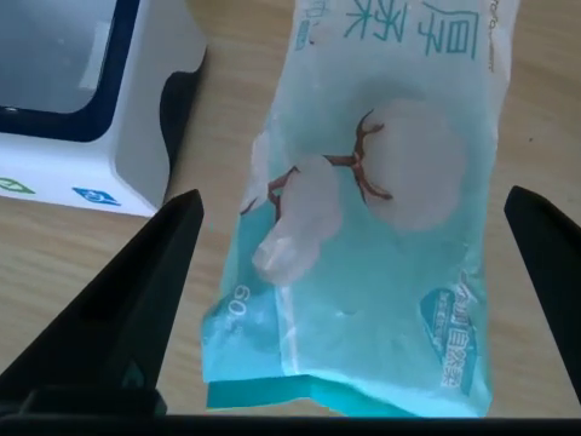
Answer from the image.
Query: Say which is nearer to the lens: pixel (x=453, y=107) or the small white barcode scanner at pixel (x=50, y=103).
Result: Pixel (x=453, y=107)
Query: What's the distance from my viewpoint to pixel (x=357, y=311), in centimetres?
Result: About 12.7cm
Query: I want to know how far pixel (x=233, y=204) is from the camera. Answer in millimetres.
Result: About 222mm
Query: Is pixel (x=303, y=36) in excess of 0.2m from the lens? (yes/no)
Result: No
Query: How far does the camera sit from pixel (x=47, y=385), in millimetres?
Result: About 65mm
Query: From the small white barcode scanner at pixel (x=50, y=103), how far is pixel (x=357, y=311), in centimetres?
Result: About 15.7cm
